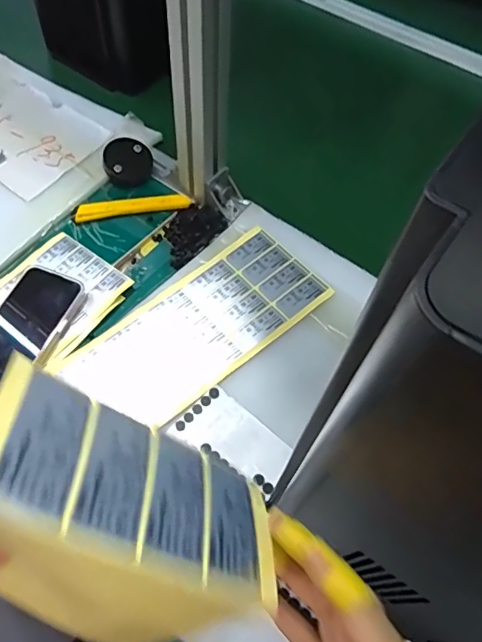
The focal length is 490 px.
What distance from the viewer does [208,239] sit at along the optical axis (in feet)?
1.880

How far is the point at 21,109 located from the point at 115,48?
0.493 feet

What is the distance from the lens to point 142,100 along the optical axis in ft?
2.441

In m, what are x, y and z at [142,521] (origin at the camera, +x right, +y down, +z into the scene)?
(-0.034, 0.068, 0.155)

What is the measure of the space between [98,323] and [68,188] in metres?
0.194

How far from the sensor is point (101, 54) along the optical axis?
718mm

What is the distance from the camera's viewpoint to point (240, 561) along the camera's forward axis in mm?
172

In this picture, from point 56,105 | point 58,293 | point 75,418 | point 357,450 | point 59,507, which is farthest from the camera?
point 56,105

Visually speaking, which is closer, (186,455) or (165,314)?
(186,455)

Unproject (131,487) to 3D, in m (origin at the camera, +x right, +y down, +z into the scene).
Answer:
(-0.038, 0.058, 0.161)

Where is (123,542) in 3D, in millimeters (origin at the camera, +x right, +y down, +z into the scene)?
(-38, 71, 146)

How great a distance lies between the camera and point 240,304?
1.715 ft

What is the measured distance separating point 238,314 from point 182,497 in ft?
1.153

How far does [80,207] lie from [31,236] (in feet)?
0.222

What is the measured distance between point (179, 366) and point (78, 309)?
0.128 metres

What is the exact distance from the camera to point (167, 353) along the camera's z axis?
490mm

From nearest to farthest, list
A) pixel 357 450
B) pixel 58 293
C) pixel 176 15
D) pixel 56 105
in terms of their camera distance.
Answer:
pixel 357 450 < pixel 176 15 < pixel 58 293 < pixel 56 105

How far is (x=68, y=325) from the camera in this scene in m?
0.501

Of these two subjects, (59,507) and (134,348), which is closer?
(59,507)

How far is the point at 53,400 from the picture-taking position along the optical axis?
6.31 inches

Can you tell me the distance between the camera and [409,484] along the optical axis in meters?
0.287

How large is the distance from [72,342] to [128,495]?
0.367m

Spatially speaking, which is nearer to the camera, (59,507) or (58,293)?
(59,507)
